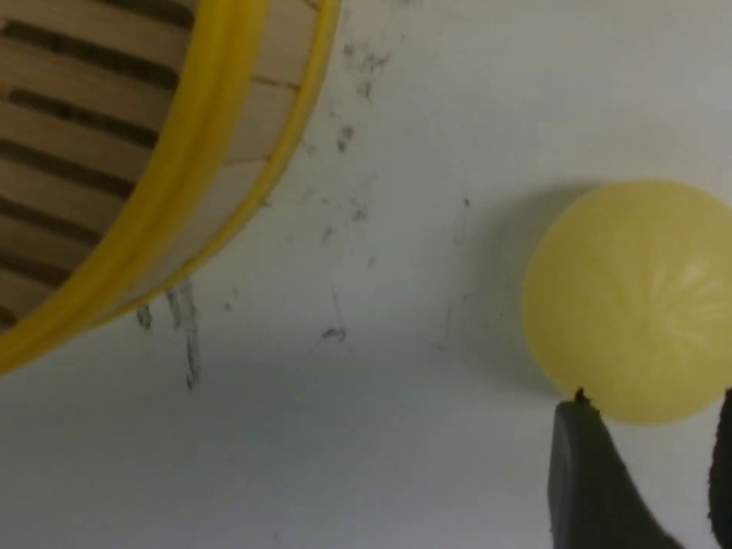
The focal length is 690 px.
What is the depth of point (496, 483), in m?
0.200
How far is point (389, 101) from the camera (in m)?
0.185
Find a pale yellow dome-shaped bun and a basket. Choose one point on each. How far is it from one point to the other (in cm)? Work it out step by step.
Pale yellow dome-shaped bun: pixel (647, 283), depth ≈ 14.7 cm
Basket: pixel (81, 166), depth ≈ 17.6 cm
Difference in the image plane ≈ 13.5 cm
Depth difference = 17.6 - 14.7 = 2.9 cm
Straight-line distance = sqrt(difference in the image plane^2 + depth difference^2) = sqrt(13.5^2 + 2.9^2) = 13.8 cm
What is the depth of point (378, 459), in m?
0.205
